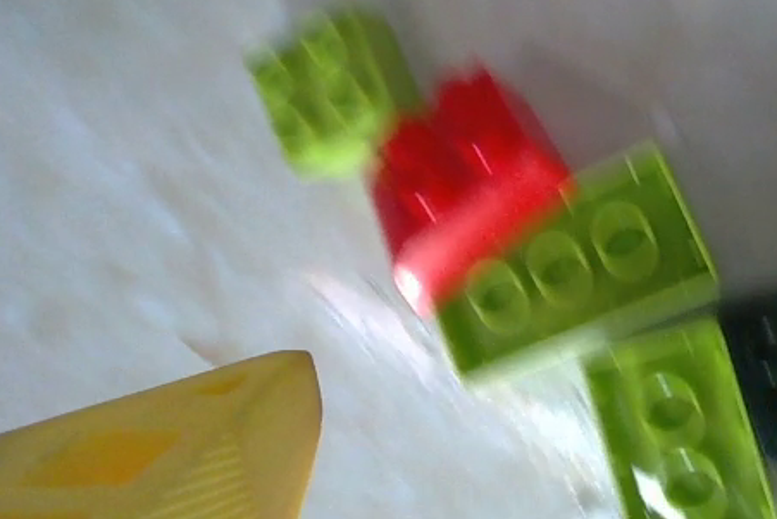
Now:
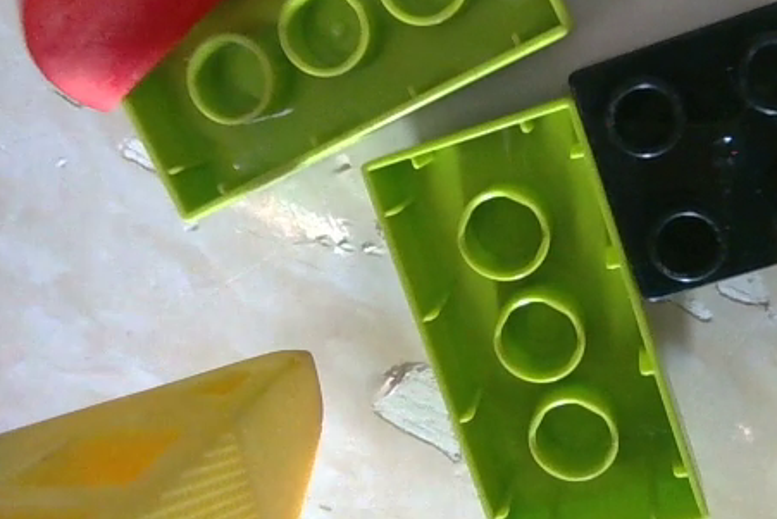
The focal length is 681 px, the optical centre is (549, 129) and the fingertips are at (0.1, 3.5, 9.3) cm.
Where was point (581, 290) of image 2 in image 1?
[720, 455]
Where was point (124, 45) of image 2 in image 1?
[445, 282]
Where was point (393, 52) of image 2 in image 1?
[600, 282]
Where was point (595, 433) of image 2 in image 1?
out of view
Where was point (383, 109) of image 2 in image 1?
[591, 316]
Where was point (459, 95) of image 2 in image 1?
[639, 309]
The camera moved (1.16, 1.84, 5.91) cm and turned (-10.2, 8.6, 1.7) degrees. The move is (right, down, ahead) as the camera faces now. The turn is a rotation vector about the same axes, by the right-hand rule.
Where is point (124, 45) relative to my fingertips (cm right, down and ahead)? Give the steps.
Same point in image 1: (445, 282)
Lens distortion: small
Without the rotation = (445, 282) rotated by (10.2, -8.6, -1.7) degrees = (344, 166)
Shift in x = 344 - 124 = 220 px
Pixels from centre = 344 - 549 = -205 px
Depth = (focal length * move right - pixels from centre * move ahead) / shift = (681 * 1.16 - (-205) * 5.91) / 220 = (789.96 - (-1211.55)) / 220 = 2001.51 / 220 = 9.1 cm
Right of the camera = (x - centre x) * depth / focal length = (124 - 549) * 9.1 / 681 = -5.7 cm
Down from the camera = (y - centre y) * depth / focal length = (45 - 129) * 9.1 / 681 = -1.1 cm
Offset = (right, down, depth) - fingertips = (-5.7, -1.1, 9.1) - (0.1, 3.5, 9.3) = (-5.8, -4.6, -0.2) cm
If I closed now, would that point be between the fingertips? no
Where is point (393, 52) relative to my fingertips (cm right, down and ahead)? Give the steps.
Same point in image 1: (600, 282)
Lens distortion: small
Without the rotation = (600, 282) rotated by (10.2, -8.6, -1.7) degrees = (500, 158)
Shift in x = 500 - 393 = 107 px
Pixels from centre = 500 - 549 = -49 px
Depth = (focal length * move right - pixels from centre * move ahead) / shift = (681 * 1.16 - (-49) * 5.91) / 107 = (789.96 - (-289.59)) / 107 = 1079.55 / 107 = 10.1 cm
Right of the camera = (x - centre x) * depth / focal length = (393 - 549) * 10.1 / 681 = -2.3 cm
Down from the camera = (y - centre y) * depth / focal length = (52 - 129) * 10.1 / 681 = -1.1 cm
Offset = (right, down, depth) - fingertips = (-2.3, -1.1, 10.1) - (0.1, 3.5, 9.3) = (-2.4, -4.6, 0.8) cm
If I closed now, would that point be between the fingertips? no
